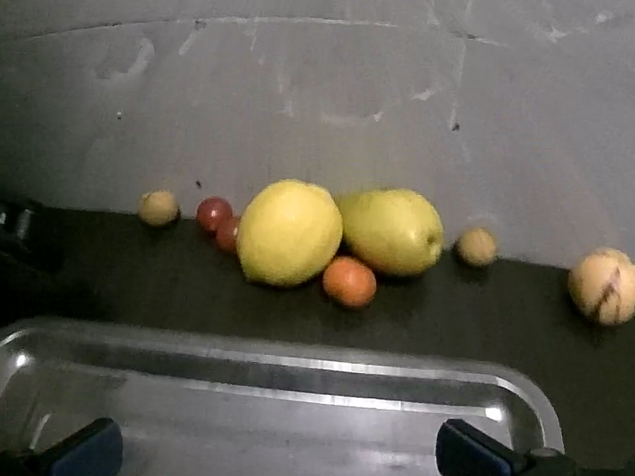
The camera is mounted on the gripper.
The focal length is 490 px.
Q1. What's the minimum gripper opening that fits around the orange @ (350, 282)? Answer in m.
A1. Probably around 0.03 metres.

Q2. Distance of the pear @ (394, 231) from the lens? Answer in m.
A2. 0.28 metres, roughly.

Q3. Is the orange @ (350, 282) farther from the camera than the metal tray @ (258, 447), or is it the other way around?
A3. Looks like the orange.

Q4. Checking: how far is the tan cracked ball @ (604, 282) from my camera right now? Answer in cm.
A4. It's roughly 26 centimetres from the lens.

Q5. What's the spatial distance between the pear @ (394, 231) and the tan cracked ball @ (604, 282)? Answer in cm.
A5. The distance is about 14 centimetres.

